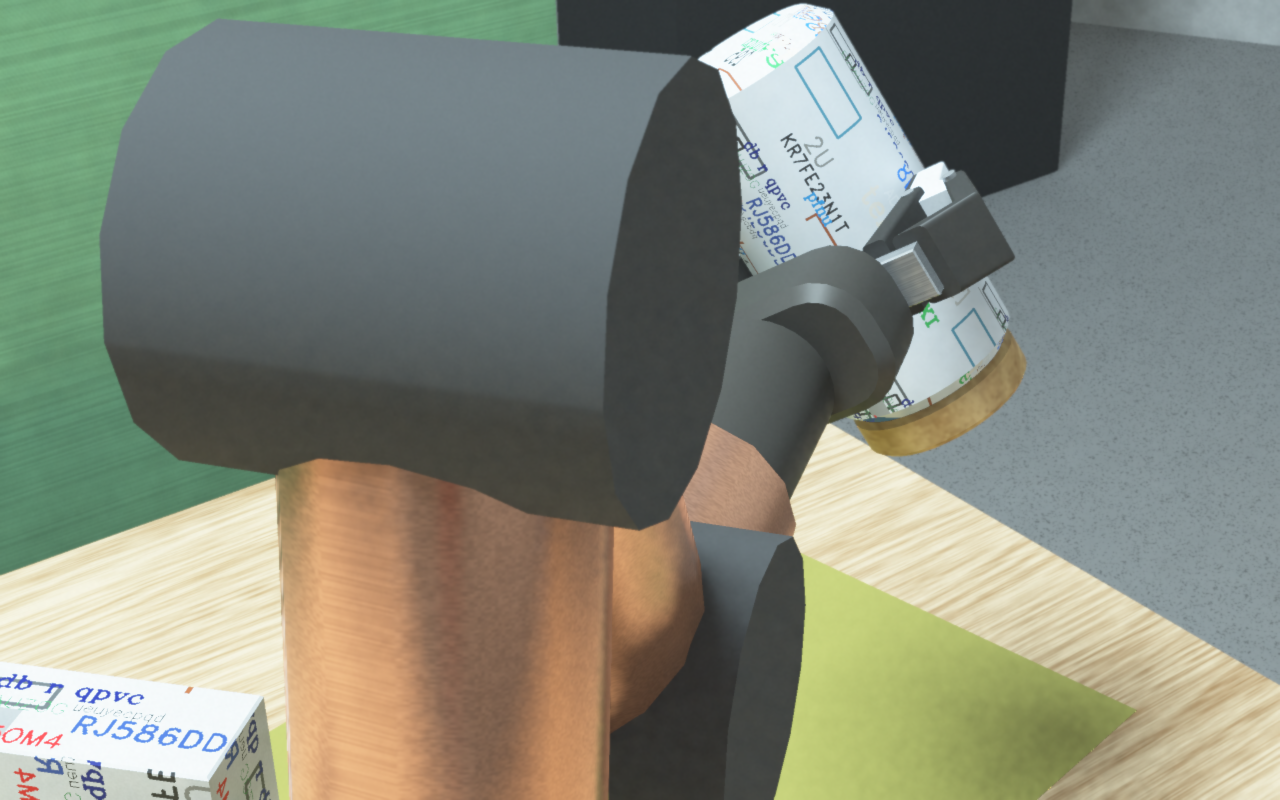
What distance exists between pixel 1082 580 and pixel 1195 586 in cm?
125.8

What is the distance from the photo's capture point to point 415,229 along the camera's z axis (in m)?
0.282

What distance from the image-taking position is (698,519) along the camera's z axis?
0.474 metres

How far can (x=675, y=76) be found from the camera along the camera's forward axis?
0.291 m

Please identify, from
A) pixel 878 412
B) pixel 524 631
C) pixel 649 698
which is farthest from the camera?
pixel 878 412

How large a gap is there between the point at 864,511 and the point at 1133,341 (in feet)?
5.709

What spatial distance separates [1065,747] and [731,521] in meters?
0.366

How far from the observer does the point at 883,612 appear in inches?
34.70

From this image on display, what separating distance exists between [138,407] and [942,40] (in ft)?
8.717

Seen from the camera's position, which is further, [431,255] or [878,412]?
[878,412]

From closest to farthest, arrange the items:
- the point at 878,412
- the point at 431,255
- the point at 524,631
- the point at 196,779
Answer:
1. the point at 431,255
2. the point at 524,631
3. the point at 196,779
4. the point at 878,412

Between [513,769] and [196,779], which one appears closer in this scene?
[513,769]

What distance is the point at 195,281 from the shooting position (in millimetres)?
293

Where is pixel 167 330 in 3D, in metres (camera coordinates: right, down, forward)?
(-0.074, -0.011, 0.297)

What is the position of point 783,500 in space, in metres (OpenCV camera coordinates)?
(0.038, 0.027, 0.505)

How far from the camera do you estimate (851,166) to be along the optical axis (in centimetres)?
61.7

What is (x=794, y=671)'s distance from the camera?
0.483 metres

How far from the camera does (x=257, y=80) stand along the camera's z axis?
30.0cm

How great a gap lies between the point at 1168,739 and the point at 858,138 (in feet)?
1.067

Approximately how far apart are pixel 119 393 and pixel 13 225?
12.1 cm

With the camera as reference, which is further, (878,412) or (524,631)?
(878,412)

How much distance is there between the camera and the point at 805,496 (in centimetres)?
97.3

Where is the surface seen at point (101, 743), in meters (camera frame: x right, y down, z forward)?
(-0.147, 0.094, 0.519)
